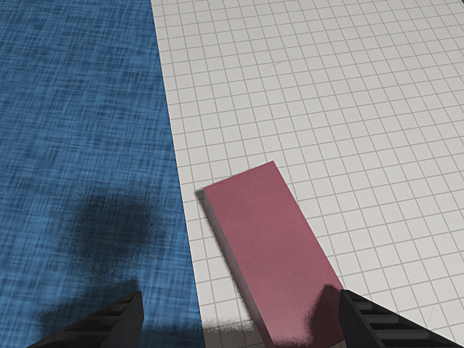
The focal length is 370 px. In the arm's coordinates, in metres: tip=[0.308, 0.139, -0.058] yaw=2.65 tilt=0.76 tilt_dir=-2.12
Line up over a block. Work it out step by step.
Block: pixel (275, 259)
Going straight down, the gripper lands at: (236, 313)
Error right in the image ≈ 0.016 m
Error up in the image ≈ 0.019 m
Image right, in the arm's axes = (cos(yaw), sin(yaw)) = (cos(2.65), sin(2.65)) = (-0.882, 0.472)
Image up, in the arm's axes = (-sin(yaw), cos(yaw)) = (-0.472, -0.882)
Move = error right × image right + error up × image up = 0.016 × (-0.882, 0.472) + 0.019 × (-0.472, -0.882) = (-0.023, -0.009) m
Goal = tip + move = (0.308, 0.139) + (-0.023, -0.009) = (0.285, 0.130) m
Length of the move = √((-0.023)² + (-0.009)²) = 0.025 m
Lined up before the move (within 0.02 m)? 0.025 ≥ 0.02, so no
